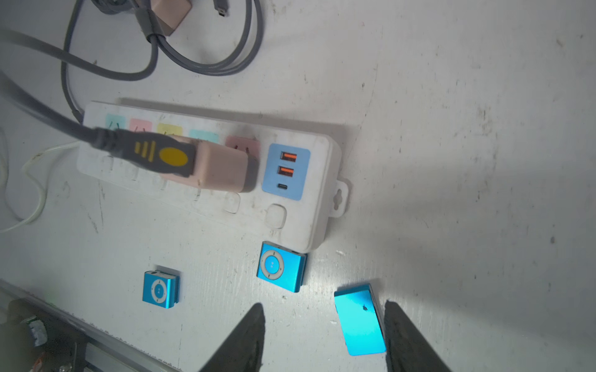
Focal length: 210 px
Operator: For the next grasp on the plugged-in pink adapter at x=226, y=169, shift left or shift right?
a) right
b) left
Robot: b
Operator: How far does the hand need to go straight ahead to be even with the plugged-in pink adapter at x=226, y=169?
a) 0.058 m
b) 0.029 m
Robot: a
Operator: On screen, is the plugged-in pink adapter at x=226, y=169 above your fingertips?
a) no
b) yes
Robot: b
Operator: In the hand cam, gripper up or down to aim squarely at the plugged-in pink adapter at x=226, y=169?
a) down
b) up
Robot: b
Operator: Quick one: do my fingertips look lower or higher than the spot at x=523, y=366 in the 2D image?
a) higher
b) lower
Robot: a
